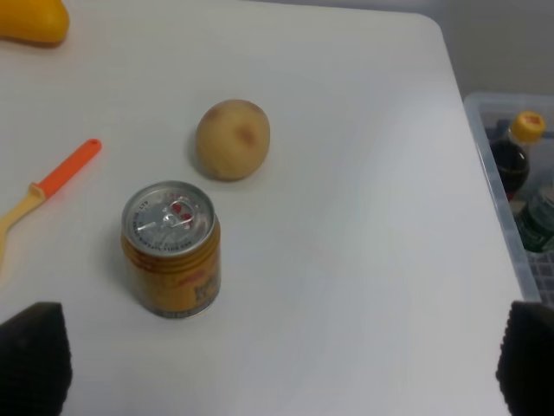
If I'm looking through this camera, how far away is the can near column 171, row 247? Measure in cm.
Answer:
I'd say 33.1cm.
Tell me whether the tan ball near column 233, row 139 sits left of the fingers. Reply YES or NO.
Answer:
YES
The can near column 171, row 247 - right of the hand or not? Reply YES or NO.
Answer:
NO
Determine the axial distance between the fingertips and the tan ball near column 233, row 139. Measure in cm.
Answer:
Still 33.5cm.
